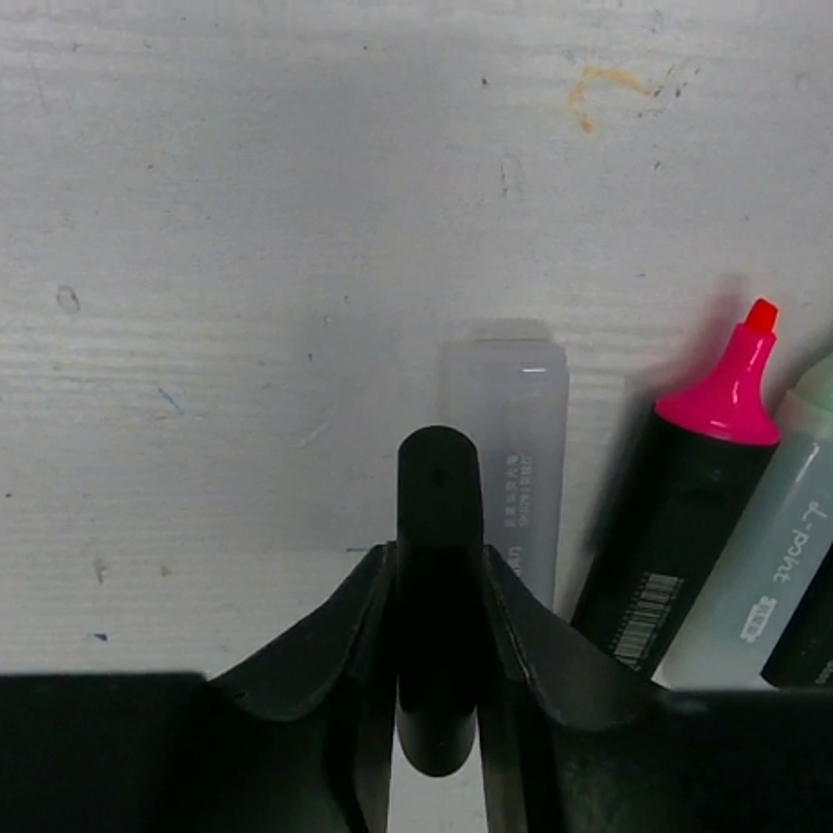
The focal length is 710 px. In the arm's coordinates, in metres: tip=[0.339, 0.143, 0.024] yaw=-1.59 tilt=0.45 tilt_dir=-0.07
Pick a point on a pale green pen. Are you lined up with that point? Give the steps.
Pale green pen: at (805, 487)
Where the gripper would land: (433, 529)
Gap right in the picture: about 0.079 m
Gap up in the picture: about 0.008 m
Picture right, in the arm's axes = (cos(yaw), sin(yaw)) = (cos(-1.59), sin(-1.59)) = (-0.019, -1.000)
Picture up, in the arm's axes = (-sin(yaw), cos(yaw)) = (1.000, -0.019)
Move = gap right * picture right + gap up * picture up = 0.079 * (-0.019, -1.000) + 0.008 * (1.000, -0.019) = (0.006, -0.079) m
New position = tip + move = (0.339, 0.143) + (0.006, -0.079) = (0.345, 0.064) m
Length of the move = sqrt(0.006^2 + (-0.079)^2) = 0.079 m
Lined up (within 0.02 m)? 0.079 >= 0.02, so no
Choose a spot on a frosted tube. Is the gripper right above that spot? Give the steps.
Frosted tube: at (505, 433)
Where the gripper would land: (433, 529)
Gap right in the picture: about 0.016 m
Gap up in the picture: about 0.016 m
Picture right, in the arm's axes = (cos(yaw), sin(yaw)) = (cos(-1.59), sin(-1.59)) = (-0.019, -1.000)
Picture up, in the arm's axes = (-sin(yaw), cos(yaw)) = (1.000, -0.019)
Move = gap right * picture right + gap up * picture up = 0.016 * (-0.019, -1.000) + 0.016 * (1.000, -0.019) = (0.016, -0.016) m
New position = tip + move = (0.339, 0.143) + (0.016, -0.016) = (0.355, 0.127) m
Length of the move = sqrt(0.016^2 + (-0.016)^2) = 0.023 m
Lined up (within 0.02 m)? 0.023 >= 0.02, so no
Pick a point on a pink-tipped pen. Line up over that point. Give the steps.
Pink-tipped pen: at (687, 496)
Where the gripper would land: (433, 529)
Gap right in the picture: about 0.053 m
Gap up in the picture: about 0.007 m
Picture right, in the arm's axes = (cos(yaw), sin(yaw)) = (cos(-1.59), sin(-1.59)) = (-0.019, -1.000)
Picture up, in the arm's axes = (-sin(yaw), cos(yaw)) = (1.000, -0.019)
Move = gap right * picture right + gap up * picture up = 0.053 * (-0.019, -1.000) + 0.007 * (1.000, -0.019) = (0.006, -0.053) m
New position = tip + move = (0.339, 0.143) + (0.006, -0.053) = (0.345, 0.090) m
Length of the move = sqrt(0.006^2 + (-0.053)^2) = 0.053 m
Lined up to begin with (within 0.02 m)? 0.053 >= 0.02, so no
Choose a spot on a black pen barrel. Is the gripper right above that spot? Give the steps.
Black pen barrel: at (439, 541)
Where the gripper would land: (433, 529)
Gap right in the picture: about 0.001 m
Gap up in the picture: about 0.016 m
Picture right, in the arm's axes = (cos(yaw), sin(yaw)) = (cos(-1.59), sin(-1.59)) = (-0.019, -1.000)
Picture up, in the arm's axes = (-sin(yaw), cos(yaw)) = (1.000, -0.019)
Move = gap right * picture right + gap up * picture up = 0.001 * (-0.019, -1.000) + 0.016 * (1.000, -0.019) = (0.016, -0.001) m
New position = tip + move = (0.339, 0.143) + (0.016, -0.001) = (0.355, 0.142) m
Length of the move = sqrt(0.016^2 + (-0.001)^2) = 0.016 m
Lined up (within 0.02 m)? 0.016 < 0.02, so yes
